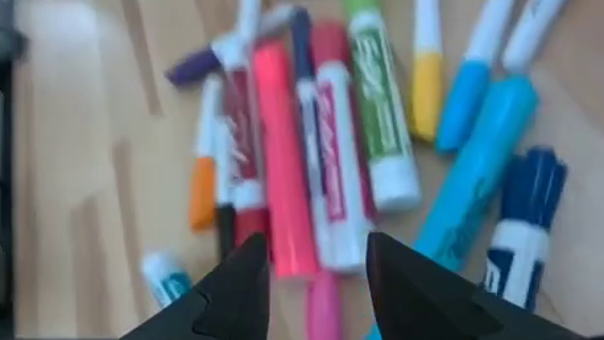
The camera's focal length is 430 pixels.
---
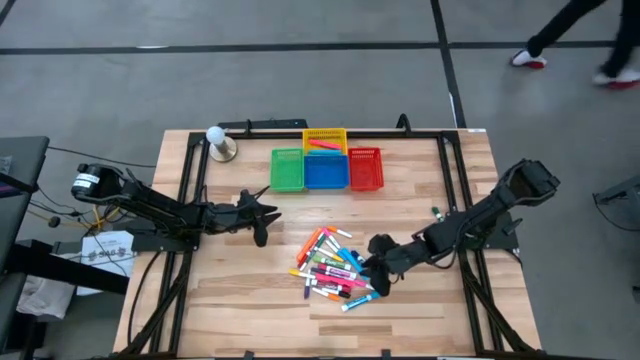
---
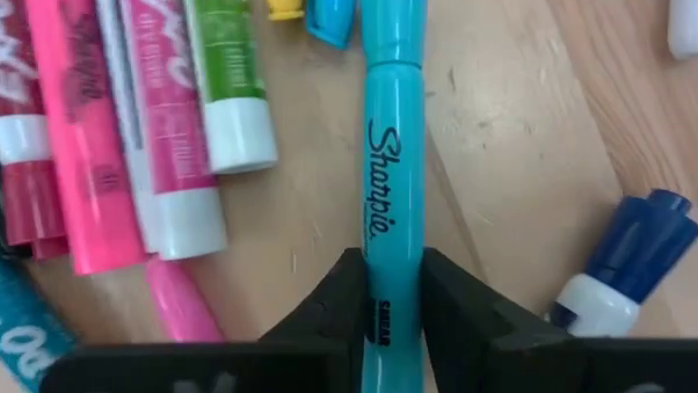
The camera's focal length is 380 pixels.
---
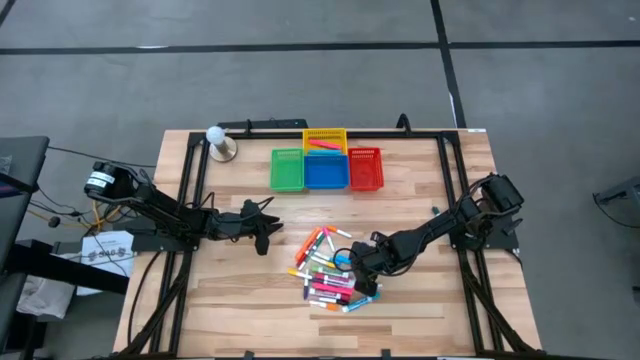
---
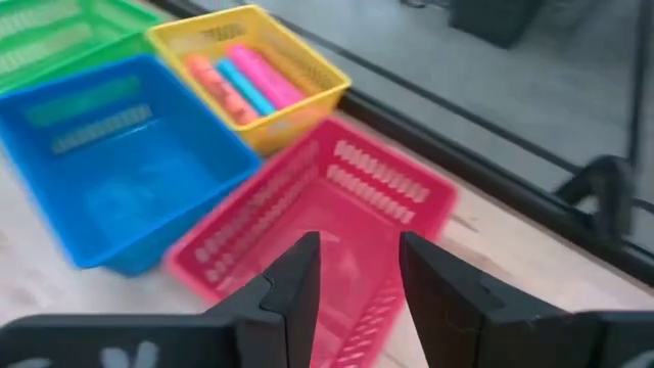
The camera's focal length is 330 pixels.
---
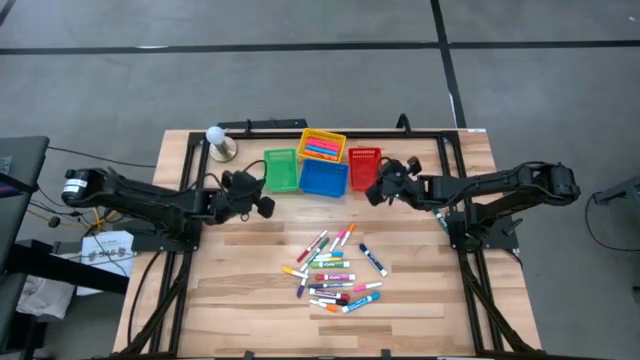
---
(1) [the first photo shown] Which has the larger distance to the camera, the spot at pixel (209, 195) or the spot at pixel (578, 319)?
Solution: The spot at pixel (209, 195).
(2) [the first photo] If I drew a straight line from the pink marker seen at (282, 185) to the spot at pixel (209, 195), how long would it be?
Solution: Roughly 45 millimeters.
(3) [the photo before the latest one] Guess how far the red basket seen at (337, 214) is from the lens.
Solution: Roughly 265 millimeters.
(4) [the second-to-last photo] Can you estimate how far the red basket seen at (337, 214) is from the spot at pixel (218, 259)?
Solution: Roughly 99 millimeters.
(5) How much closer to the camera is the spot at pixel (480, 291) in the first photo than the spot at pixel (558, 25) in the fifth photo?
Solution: 2597 millimeters.
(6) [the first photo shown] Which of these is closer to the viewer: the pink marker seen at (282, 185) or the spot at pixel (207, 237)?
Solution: The pink marker seen at (282, 185).
